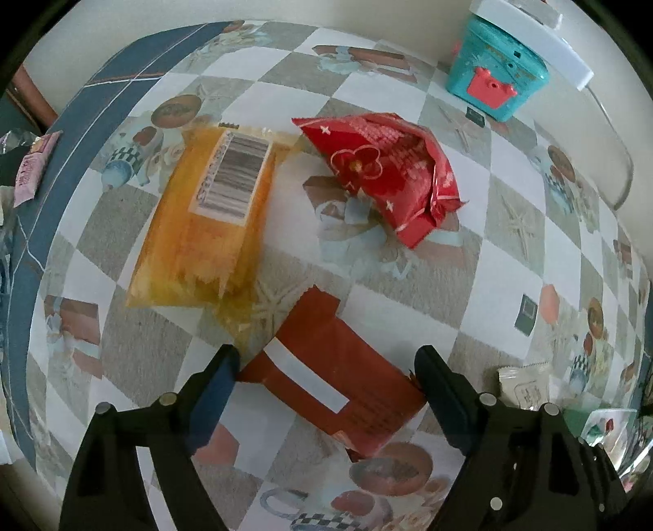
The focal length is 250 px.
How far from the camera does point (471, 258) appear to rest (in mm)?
131

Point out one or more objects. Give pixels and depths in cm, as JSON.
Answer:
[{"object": "rust-red packet", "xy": [326, 375], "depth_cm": 8.9}, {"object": "chequered tablecloth", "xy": [408, 286], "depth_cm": 12.6}, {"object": "crumpled red packet", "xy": [388, 175], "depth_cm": 10.6}, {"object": "yellow packet", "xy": [203, 220], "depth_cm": 8.5}]

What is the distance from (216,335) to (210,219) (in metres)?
0.060

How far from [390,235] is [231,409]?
12.4cm

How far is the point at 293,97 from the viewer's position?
0.480ft

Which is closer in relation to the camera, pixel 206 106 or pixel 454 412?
pixel 454 412

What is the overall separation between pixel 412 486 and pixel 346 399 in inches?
3.59

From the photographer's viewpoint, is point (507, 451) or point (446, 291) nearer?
point (507, 451)

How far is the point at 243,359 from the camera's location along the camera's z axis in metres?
0.115

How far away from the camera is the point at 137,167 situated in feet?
0.426

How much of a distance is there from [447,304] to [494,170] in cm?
11.6

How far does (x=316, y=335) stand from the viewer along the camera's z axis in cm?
9.2

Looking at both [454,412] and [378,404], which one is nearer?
[454,412]

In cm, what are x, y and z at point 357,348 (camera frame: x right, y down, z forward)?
(1.2, 2.6, 9.2)

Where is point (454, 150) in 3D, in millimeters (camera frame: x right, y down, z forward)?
(93, -94, 146)

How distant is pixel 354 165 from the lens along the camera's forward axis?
114 millimetres

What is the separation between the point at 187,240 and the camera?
0.084 meters

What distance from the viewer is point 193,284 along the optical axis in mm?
86
